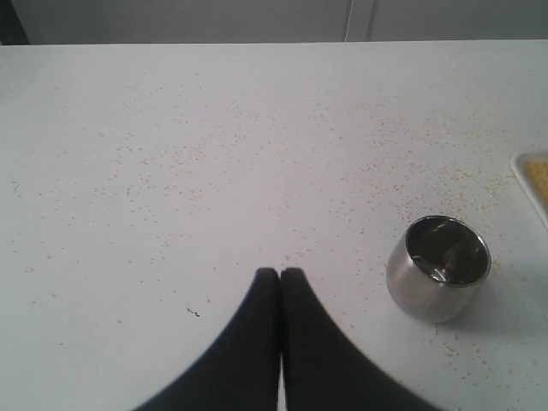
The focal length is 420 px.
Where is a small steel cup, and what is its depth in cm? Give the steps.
Location: (438, 265)
Opposite edges: (406, 312), (465, 225)
Size in pixels = sqrt((465 - 406)^2 + (312 - 225)^2) = 105 px
Physical size: about 9.0 cm
Depth = focal length * physical size / size in pixels = 420 * 9.0 / 105 = 36.0 cm
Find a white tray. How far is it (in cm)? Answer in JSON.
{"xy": [518, 158], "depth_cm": 49.9}
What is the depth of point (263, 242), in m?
0.42
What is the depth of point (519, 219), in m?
0.45
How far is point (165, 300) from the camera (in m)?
0.38
